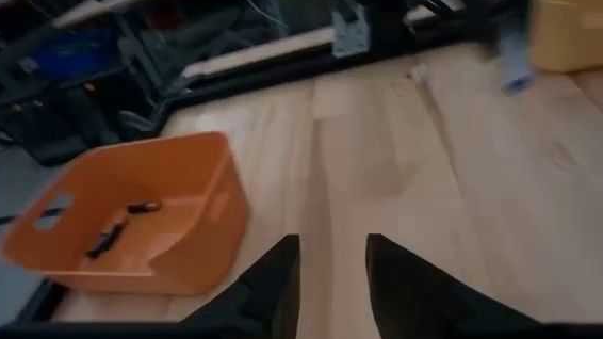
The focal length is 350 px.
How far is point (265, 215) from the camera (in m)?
0.342
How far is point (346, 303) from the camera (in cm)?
25.3
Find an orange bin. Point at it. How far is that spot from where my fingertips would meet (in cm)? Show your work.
Where the fingertips would meet: at (330, 250), depth: about 11.0 cm
Orange bin: at (137, 225), depth: about 38.9 cm
Forward = object depth - fingertip depth = 38.9 - 11.0 = 27.9 cm
Right of the fingertips: about -19.2 cm
Down from the fingertips: about 2.1 cm
Distance = sqrt(forward^2 + right^2 + down^2) = sqrt(27.9^2 + (-19.2)^2 + 2.1^2) = 33.9 cm
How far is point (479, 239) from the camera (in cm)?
25.7
